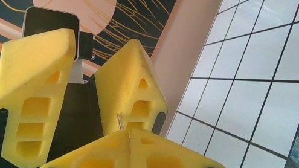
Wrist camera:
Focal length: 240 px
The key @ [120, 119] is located 22 millimetres from the end effector's fingertips.
